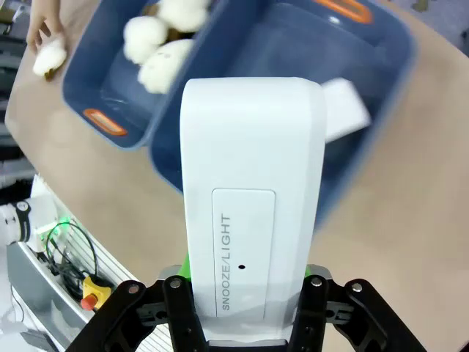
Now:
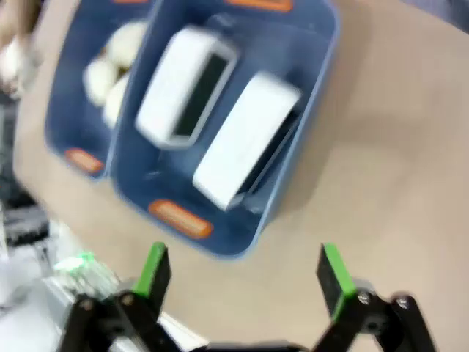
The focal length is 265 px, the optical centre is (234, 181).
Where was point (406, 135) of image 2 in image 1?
[433, 158]
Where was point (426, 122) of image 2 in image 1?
[450, 150]
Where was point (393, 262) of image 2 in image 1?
[401, 266]
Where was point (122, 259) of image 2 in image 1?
[117, 233]
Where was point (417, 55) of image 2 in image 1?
[454, 91]
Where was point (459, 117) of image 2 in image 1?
out of view
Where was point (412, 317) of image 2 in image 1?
on the gripper
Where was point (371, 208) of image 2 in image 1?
[392, 216]
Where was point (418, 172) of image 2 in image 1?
[436, 192]
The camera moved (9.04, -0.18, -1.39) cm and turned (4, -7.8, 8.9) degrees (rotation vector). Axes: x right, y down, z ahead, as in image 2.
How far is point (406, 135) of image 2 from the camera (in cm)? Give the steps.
Match in image 1: (433, 158)
Lens distortion: too large to triangulate
Depth by eye ~ 25.4 cm
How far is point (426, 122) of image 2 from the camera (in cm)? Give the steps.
Match in image 1: (450, 150)
Lens distortion: too large to triangulate
Depth by eye ~ 24.1 cm
